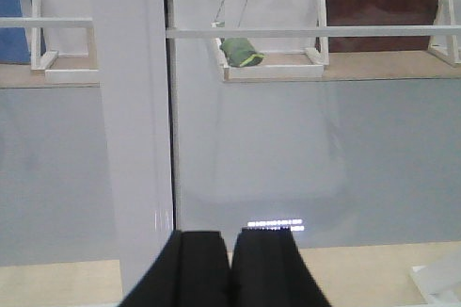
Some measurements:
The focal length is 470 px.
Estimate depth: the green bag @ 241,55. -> Looks like 54.8cm.
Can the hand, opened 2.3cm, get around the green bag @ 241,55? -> nope
